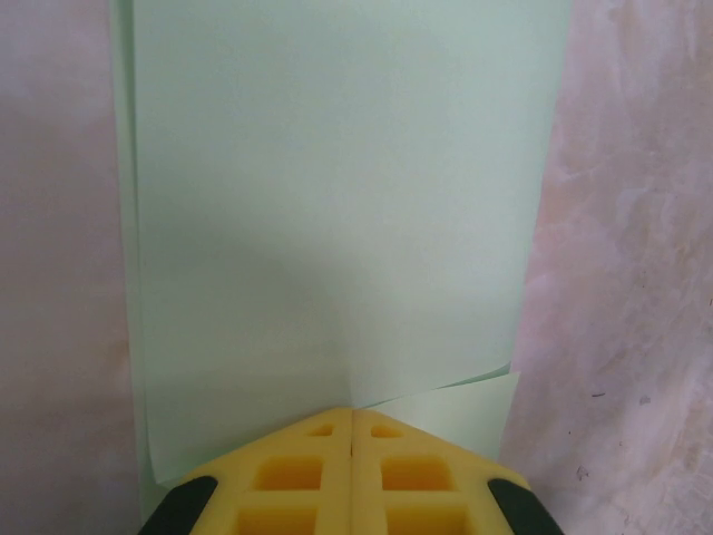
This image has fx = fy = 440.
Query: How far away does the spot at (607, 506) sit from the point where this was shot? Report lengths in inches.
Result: 7.9
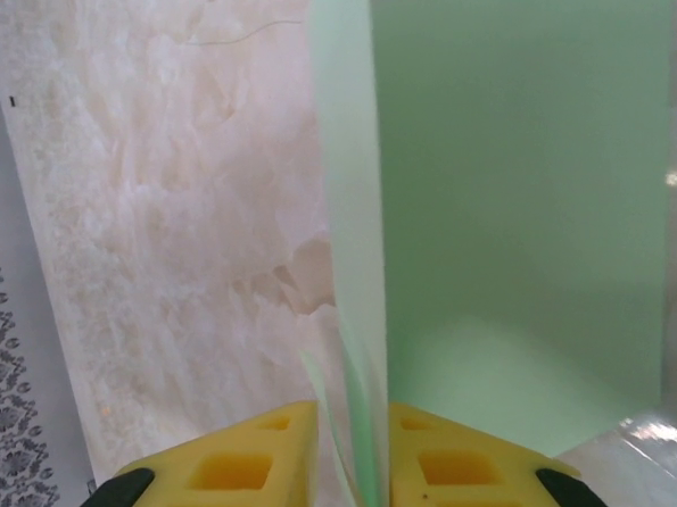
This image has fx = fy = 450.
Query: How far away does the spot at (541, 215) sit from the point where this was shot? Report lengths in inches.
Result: 3.9
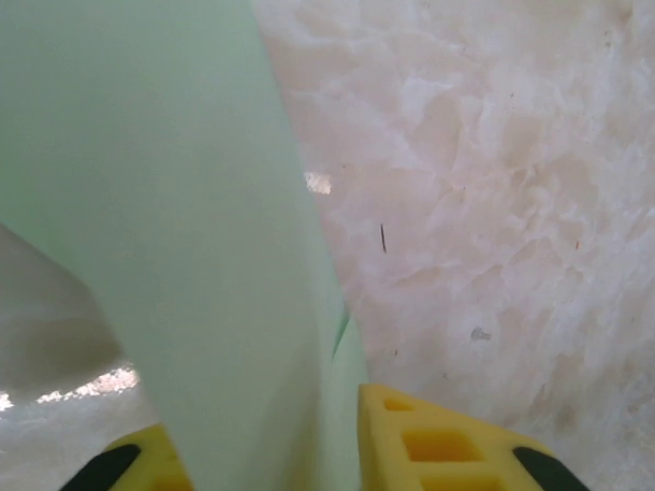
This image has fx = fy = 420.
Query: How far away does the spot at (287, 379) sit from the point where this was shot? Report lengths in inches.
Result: 5.2
